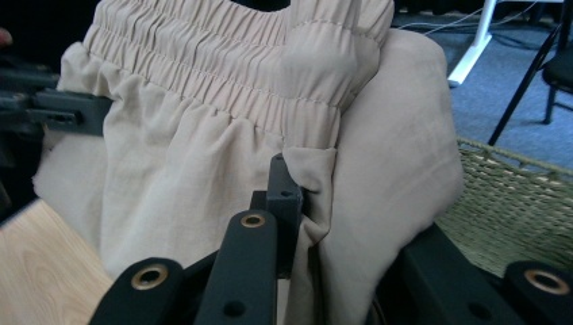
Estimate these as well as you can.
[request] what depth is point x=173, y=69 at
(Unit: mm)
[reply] I'd say 149 mm.
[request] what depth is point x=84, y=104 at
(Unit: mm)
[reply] I'd say 171 mm.
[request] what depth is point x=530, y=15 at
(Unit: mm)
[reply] I'd say 1625 mm.
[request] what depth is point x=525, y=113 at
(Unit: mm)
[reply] I'd say 1240 mm.
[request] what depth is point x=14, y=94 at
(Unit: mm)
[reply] I'd say 178 mm.
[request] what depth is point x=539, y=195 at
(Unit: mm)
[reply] I'd say 265 mm.
